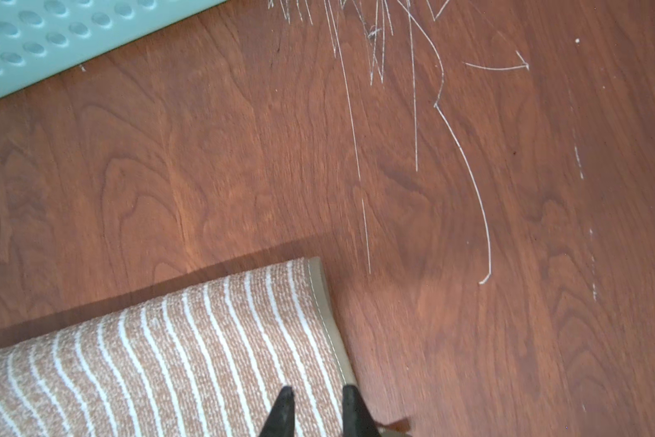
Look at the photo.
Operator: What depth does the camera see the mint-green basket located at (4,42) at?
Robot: Around 16.1cm.
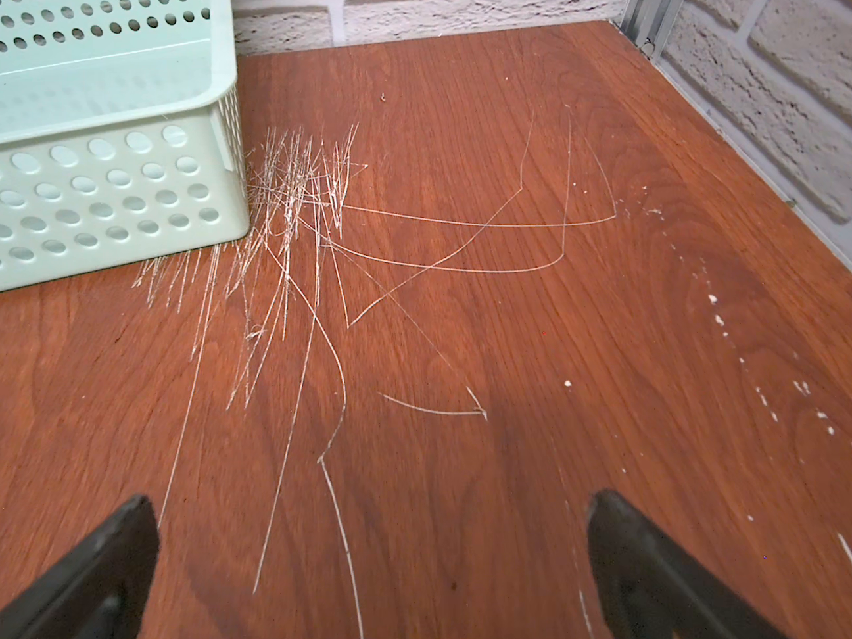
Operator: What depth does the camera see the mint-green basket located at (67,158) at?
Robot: Around 18.6cm.
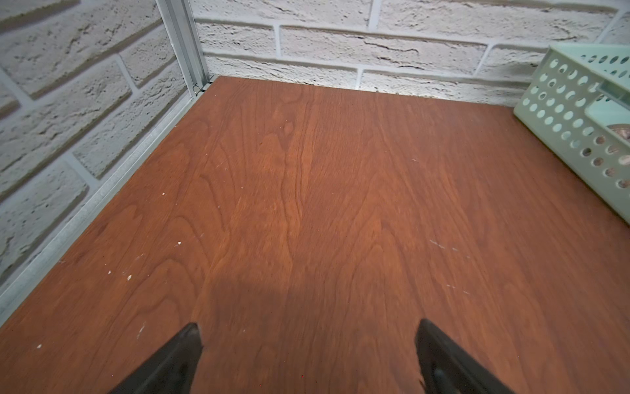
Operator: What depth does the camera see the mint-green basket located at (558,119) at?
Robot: Around 27.0cm.
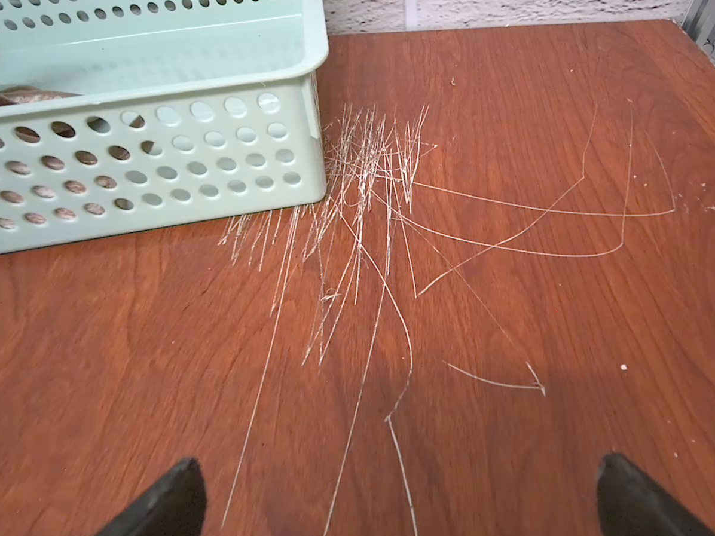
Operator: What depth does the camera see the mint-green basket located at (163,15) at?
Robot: Around 35.6cm.
